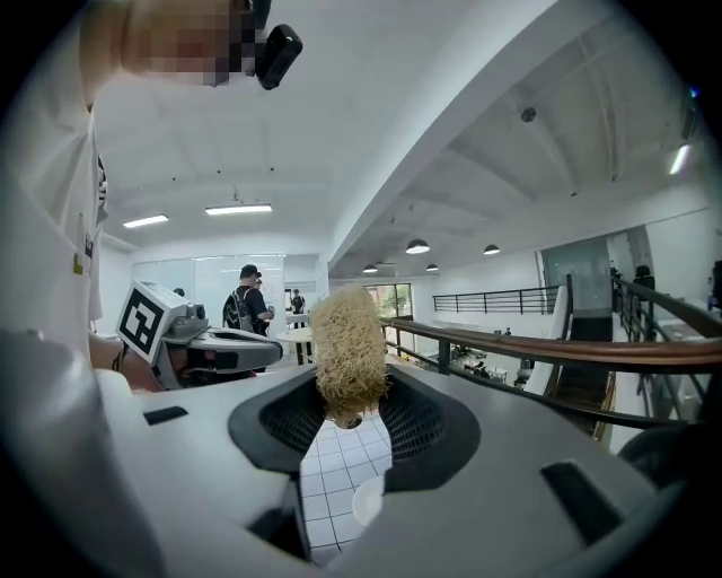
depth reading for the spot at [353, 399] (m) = 0.09
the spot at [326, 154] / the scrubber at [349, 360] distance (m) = 3.31
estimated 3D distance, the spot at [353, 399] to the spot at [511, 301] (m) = 6.73
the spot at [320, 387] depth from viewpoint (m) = 0.09
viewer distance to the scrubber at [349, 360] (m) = 0.09
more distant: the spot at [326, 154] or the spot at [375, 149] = spot at [326, 154]
